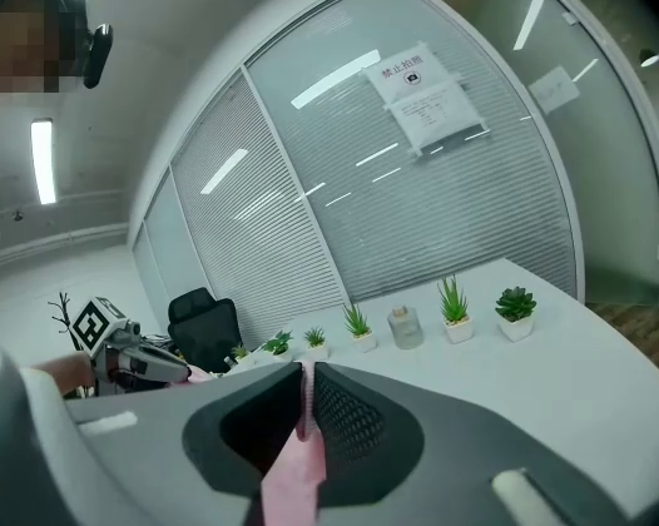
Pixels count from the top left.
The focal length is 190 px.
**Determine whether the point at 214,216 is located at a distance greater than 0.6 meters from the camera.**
yep

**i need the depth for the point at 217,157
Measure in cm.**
approx. 108.3 centimeters

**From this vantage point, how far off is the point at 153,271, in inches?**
approx. 75.9 inches

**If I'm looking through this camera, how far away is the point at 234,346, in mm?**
approx. 1146 millimeters

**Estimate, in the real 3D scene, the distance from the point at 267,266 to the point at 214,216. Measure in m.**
approx. 0.575 meters

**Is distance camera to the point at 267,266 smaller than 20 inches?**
nope

